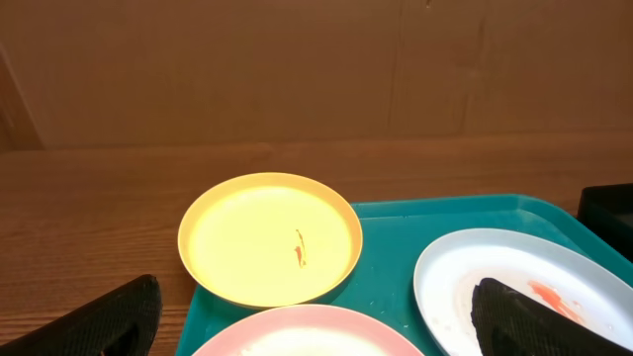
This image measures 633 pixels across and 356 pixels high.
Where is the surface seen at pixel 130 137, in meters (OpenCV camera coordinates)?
(-0.352, -0.077, 0.596)

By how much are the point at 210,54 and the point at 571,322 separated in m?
0.575

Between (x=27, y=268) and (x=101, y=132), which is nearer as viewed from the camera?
(x=27, y=268)

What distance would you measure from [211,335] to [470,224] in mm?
300

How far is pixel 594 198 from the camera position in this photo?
1.159 feet

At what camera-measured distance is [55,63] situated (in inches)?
20.75

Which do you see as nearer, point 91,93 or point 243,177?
point 243,177

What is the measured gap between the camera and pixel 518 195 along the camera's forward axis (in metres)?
0.401

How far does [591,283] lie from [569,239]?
2.81 inches

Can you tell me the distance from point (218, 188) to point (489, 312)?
13.36 inches

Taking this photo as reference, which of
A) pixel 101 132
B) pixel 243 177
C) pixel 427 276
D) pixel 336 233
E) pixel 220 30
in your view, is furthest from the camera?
pixel 101 132

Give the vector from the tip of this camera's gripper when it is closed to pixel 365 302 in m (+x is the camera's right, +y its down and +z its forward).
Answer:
(0.043, 0.076, 0.189)

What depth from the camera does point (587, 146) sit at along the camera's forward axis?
0.562m

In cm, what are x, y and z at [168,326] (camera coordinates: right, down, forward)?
(-12.7, 12.5, 26.9)

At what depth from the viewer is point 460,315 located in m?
0.269

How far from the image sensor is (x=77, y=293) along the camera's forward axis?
305 millimetres

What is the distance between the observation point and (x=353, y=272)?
31.6 cm

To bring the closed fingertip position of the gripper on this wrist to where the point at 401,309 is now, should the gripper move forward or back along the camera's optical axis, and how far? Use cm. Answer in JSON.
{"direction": "forward", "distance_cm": 18.3}

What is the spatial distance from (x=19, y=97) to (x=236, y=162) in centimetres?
39.7

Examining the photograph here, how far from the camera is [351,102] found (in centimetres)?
58.9

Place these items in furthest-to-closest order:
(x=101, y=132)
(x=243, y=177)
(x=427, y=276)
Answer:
1. (x=101, y=132)
2. (x=243, y=177)
3. (x=427, y=276)

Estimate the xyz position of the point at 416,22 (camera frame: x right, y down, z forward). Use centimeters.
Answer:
(16.4, -26.0, 53.0)

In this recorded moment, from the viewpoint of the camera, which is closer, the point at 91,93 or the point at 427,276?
the point at 427,276

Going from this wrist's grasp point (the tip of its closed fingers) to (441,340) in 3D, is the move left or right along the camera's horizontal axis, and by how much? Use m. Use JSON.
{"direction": "right", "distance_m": 0.097}

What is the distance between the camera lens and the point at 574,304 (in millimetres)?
276

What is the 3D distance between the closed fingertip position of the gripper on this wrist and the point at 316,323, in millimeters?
179

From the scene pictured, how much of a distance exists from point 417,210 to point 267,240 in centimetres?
18.7
